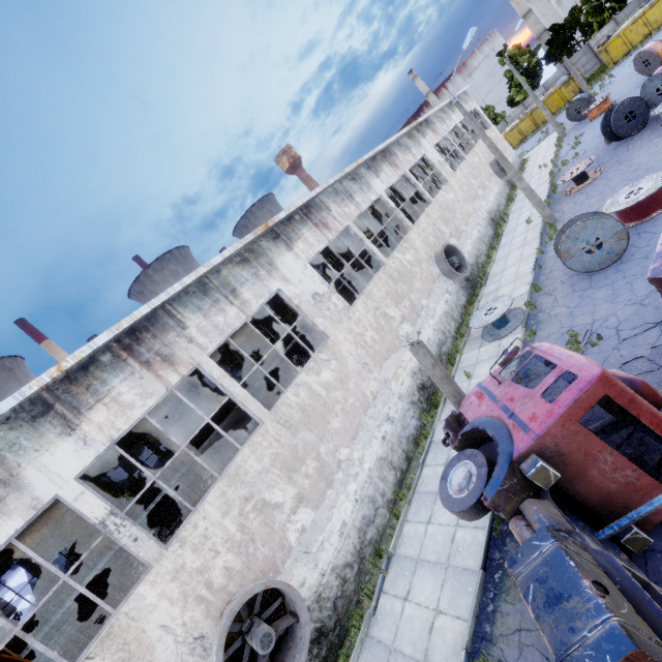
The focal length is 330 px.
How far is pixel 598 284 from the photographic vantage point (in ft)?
39.2

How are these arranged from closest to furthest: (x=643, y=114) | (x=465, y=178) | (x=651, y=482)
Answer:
(x=651, y=482) < (x=643, y=114) < (x=465, y=178)

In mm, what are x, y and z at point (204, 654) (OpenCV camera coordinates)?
(-2792, 7122, 7293)

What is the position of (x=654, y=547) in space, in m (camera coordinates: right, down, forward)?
(5.60, 3.75, 5.73)

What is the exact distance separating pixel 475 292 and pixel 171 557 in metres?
18.1

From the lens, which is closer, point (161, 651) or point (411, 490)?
point (161, 651)

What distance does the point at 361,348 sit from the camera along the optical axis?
43.4 ft

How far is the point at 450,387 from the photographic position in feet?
25.7

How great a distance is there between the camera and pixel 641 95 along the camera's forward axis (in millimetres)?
19234

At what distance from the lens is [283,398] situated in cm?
1060

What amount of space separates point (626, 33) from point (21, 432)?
2370 inches

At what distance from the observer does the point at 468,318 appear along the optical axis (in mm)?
17453

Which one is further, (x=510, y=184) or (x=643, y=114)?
(x=510, y=184)

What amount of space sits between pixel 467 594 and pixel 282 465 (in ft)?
17.8

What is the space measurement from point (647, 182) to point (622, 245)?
3.49 m

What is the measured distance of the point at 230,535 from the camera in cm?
840

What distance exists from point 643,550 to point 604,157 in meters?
23.4

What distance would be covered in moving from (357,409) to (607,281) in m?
9.95

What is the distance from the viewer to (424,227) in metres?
19.6

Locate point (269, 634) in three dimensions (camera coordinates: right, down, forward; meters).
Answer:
(-1.39, 6.88, 7.50)

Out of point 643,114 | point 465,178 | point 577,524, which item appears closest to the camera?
point 577,524

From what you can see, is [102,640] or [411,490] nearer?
[102,640]

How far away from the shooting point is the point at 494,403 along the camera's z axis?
21.9 ft
